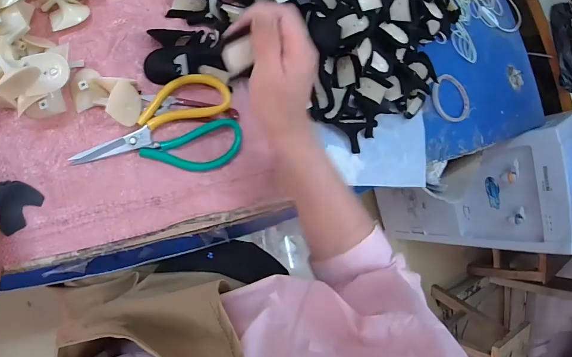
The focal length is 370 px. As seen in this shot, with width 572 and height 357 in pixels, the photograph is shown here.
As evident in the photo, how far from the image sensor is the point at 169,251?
1.538ft

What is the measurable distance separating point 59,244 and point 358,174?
0.377 meters

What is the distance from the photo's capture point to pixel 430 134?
1.781 ft

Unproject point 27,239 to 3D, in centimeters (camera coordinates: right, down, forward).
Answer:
(-27.8, 6.9, 32.2)

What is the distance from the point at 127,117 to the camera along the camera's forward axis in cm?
34.9

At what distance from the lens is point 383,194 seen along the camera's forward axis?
118.5 cm

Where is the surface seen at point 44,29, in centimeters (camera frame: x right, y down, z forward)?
(-27.8, -18.4, 33.9)

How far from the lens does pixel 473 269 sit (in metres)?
1.473

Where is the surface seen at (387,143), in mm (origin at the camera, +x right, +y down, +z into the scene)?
(146, -49, 502)

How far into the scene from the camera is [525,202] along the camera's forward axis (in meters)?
0.702

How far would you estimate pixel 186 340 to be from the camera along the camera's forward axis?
0.878 ft

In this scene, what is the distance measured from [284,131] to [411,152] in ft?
0.934

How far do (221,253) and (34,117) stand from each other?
0.307m

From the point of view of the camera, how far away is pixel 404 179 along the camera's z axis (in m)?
0.515

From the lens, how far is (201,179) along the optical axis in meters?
0.403
